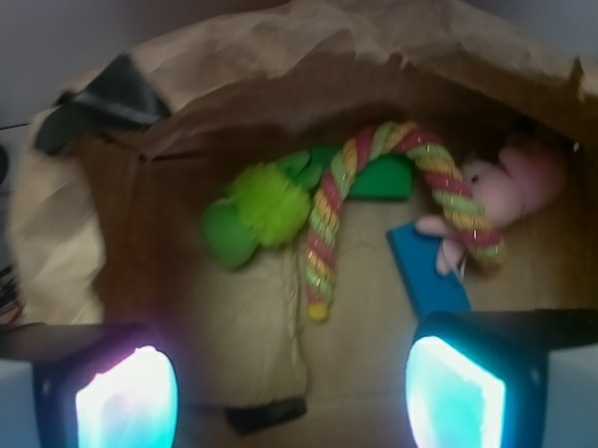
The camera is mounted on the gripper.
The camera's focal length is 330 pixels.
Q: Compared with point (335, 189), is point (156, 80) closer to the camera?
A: yep
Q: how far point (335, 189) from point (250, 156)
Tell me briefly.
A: About 2.6 in apart.
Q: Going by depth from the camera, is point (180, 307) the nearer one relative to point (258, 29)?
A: nope
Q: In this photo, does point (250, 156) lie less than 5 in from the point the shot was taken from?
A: nope
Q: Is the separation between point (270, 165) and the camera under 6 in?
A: nope
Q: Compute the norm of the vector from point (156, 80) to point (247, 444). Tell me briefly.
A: Straight line: 8.0 in.
